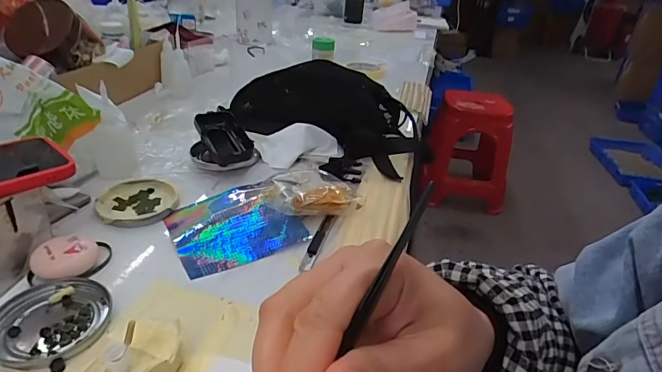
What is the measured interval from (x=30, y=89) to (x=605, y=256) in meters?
0.53

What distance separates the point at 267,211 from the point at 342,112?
229 millimetres

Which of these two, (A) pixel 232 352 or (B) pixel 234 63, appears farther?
(B) pixel 234 63

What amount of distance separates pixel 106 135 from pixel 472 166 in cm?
191.5

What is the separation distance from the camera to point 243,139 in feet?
1.82

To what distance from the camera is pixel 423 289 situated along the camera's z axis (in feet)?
0.56

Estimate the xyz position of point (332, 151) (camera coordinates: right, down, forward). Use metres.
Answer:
(0.002, -0.050, 0.610)

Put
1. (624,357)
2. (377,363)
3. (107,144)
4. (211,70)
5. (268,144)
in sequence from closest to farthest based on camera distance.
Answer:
(377,363) < (624,357) < (107,144) < (268,144) < (211,70)

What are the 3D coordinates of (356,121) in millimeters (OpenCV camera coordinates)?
(37, -93, 610)

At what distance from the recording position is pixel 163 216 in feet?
1.43

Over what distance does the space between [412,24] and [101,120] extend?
1327 mm

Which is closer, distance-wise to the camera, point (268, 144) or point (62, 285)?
point (62, 285)

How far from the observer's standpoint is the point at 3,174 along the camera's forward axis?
448 millimetres

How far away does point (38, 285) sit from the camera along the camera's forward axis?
1.126 ft

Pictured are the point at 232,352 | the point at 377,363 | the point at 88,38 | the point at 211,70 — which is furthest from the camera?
the point at 211,70

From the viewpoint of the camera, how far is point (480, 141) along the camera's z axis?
6.607 ft

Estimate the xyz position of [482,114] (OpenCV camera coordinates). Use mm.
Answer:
(683, -323, 1900)

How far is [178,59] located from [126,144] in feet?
1.02

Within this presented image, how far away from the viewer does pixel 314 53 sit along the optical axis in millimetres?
901

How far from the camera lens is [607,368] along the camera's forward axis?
23.3 cm

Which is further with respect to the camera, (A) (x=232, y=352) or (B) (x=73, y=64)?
(B) (x=73, y=64)

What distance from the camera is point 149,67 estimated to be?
799 mm

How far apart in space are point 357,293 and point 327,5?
6.167ft
